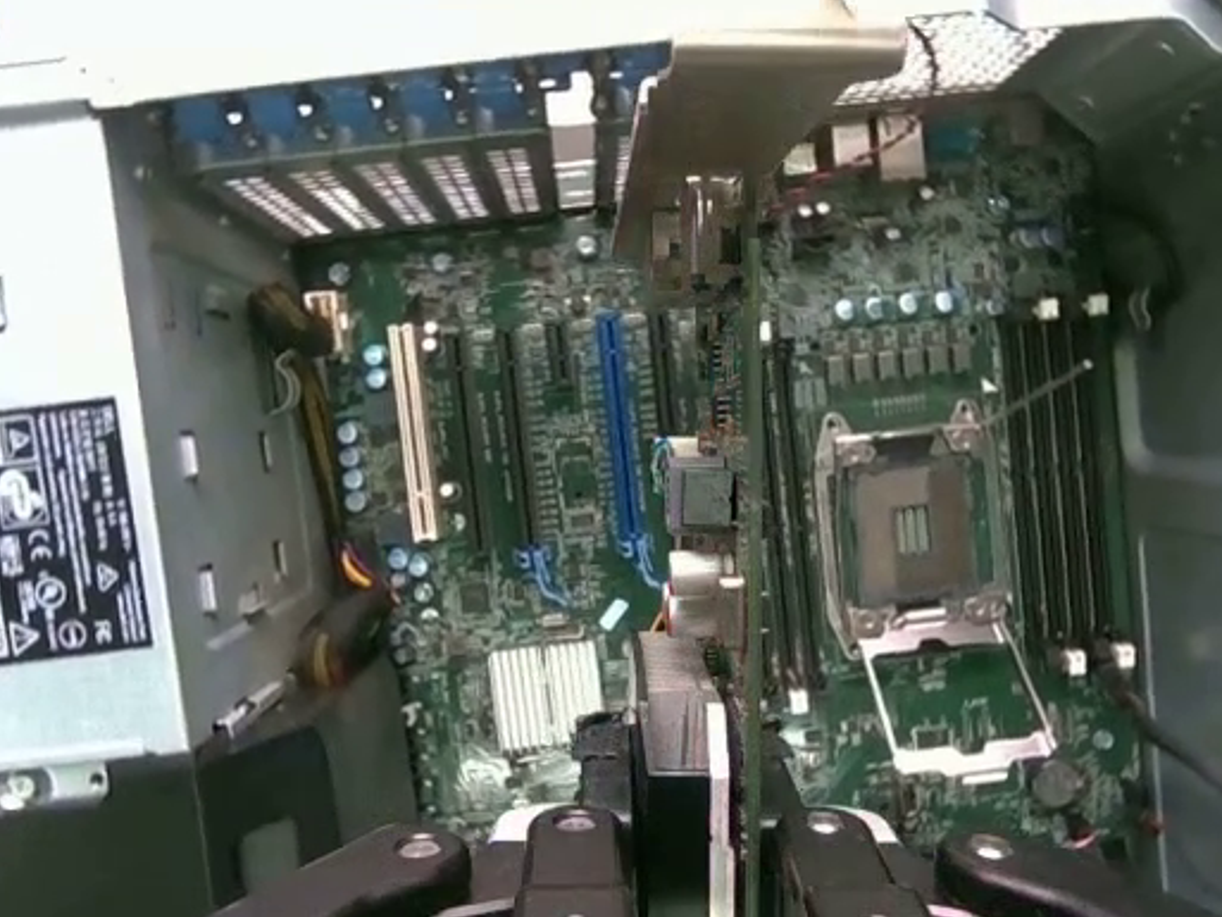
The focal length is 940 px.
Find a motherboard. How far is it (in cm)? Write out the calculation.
Pixel: (546, 456)
Edges: (384, 556), (1117, 466)
Span in the image = √((1117 − 384)² + (556 − 466)²) = 739 px
Physical span ≈ 30.6 cm
Distance = focal length × physical span / span in the image = 940 × 30.6 / 739 = 38.9 cm
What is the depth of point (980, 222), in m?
0.386
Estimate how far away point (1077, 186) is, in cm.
38.6
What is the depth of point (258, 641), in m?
0.298
